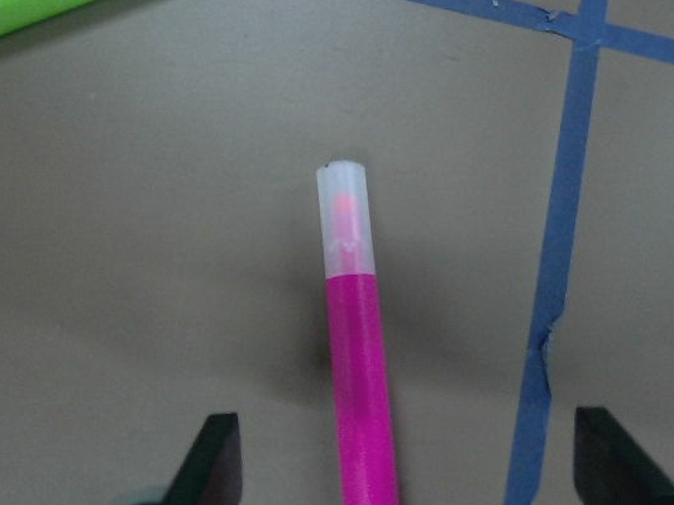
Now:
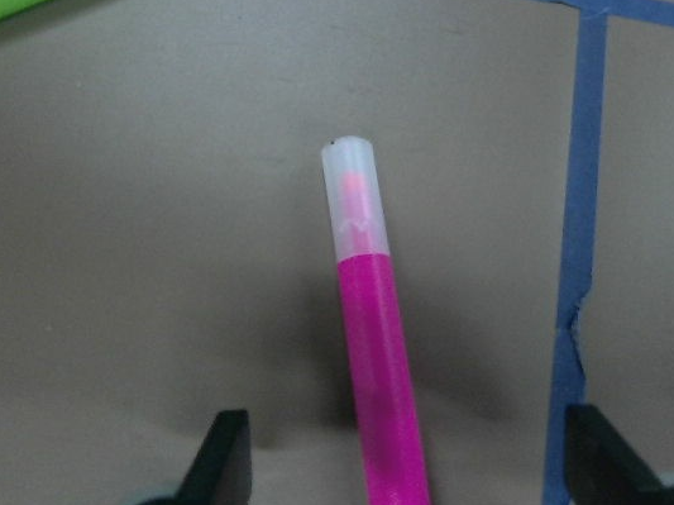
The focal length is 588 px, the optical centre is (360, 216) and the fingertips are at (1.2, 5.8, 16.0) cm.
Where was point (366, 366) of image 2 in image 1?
[346, 376]
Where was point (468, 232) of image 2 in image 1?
[451, 253]
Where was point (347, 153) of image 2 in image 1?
[340, 177]
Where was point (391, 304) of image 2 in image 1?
[373, 322]
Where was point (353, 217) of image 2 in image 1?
[343, 237]
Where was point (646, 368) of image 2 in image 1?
[610, 390]
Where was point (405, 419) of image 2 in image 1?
[380, 428]
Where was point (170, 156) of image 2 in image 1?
[174, 169]
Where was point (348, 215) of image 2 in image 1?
[338, 236]
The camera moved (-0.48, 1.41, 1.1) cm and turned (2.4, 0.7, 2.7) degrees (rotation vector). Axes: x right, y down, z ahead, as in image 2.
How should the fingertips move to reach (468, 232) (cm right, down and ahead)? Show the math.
In image 1: (451, 253)
Lens distortion: small
Without the rotation = (451, 253) rotated by (-2.4, -0.7, -2.7) degrees = (446, 274)
Parallax in y = 274 - 232 = 42 px
Pixels from centre = 274 - 216 = 58 px
Depth = (focal length * move down - pixels from centre * move ahead) / parallax = (588 * 1.41 - 58 * 1.1) / 42 = (829.08 - 63.8) / 42 = 765.28 / 42 = 18.2 cm
Right of the camera = (x - centre x) * depth / focal length = (468 - 360) * 18.2 / 588 = 3.3 cm
Down from the camera = (y - centre y) * depth / focal length = (232 - 216) * 18.2 / 588 = 0.5 cm
Offset = (right, down, depth) - fingertips = (3.3, 0.5, 18.2) - (1.2, 5.8, 16.0) = (2.1, -5.3, 2.2) cm
Between the fingers? no
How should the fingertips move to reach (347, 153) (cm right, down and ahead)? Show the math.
In image 1: (340, 177)
Lens distortion: small
Without the rotation = (340, 177) rotated by (-2.4, -0.7, -2.7) degrees = (332, 203)
Parallax in y = 203 - 153 = 50 px
Pixels from centre = 203 - 216 = -13 px
Depth = (focal length * move down - pixels from centre * move ahead) / parallax = (588 * 1.41 - (-13) * 1.1) / 50 = (829.08 - (-14.3)) / 50 = 843.38 / 50 = 16.9 cm
Right of the camera = (x - centre x) * depth / focal length = (347 - 360) * 16.9 / 588 = -0.4 cm
Down from the camera = (y - centre y) * depth / focal length = (153 - 216) * 16.9 / 588 = -1.8 cm
Offset = (right, down, depth) - fingertips = (-0.4, -1.8, 16.9) - (1.2, 5.8, 16.0) = (-1.6, -7.6, 0.9) cm
Between the fingers? no
